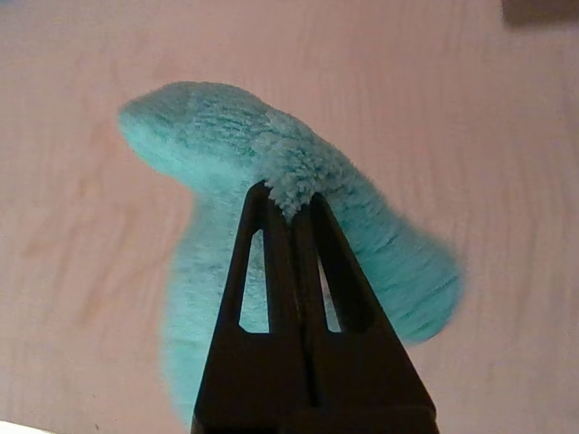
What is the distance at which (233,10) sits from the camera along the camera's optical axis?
1.349 ft

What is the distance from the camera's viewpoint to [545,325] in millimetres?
303

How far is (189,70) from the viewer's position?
0.41 meters

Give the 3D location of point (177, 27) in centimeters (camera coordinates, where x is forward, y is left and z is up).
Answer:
(42.1, 10.9, 18.3)

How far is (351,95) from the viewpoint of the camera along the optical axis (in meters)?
0.37

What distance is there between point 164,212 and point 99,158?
0.300ft

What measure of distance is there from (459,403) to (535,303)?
0.08m

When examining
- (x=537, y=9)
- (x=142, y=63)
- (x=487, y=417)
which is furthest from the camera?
(x=142, y=63)

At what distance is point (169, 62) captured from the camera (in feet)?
1.36

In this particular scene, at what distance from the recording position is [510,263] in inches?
12.44

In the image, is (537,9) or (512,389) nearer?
(512,389)

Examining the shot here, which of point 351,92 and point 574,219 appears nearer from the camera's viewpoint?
point 574,219

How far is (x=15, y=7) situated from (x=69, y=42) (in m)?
0.10

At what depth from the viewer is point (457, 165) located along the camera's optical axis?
33.8 cm

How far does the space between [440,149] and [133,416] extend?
319 millimetres

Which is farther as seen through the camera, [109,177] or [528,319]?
[109,177]

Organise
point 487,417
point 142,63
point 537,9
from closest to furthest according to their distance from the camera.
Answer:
1. point 487,417
2. point 537,9
3. point 142,63

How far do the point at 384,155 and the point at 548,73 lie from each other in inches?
5.12

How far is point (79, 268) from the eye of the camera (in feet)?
1.27

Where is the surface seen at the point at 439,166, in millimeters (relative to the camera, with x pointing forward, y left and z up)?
(341, -111, 38)

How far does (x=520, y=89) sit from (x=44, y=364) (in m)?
0.45

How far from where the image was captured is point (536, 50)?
34.4 centimetres

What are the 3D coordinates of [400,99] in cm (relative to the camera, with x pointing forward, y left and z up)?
(35.9, -8.6, 9.3)
